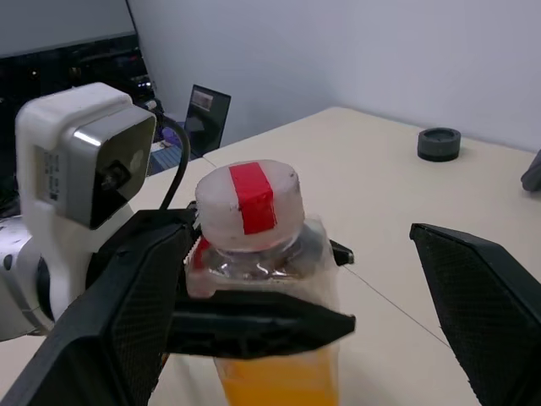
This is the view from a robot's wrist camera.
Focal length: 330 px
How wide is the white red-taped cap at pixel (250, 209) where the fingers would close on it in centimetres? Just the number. 3.6
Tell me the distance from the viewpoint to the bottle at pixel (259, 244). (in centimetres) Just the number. 11.0
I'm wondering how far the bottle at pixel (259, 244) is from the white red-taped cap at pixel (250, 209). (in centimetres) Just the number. 1.3
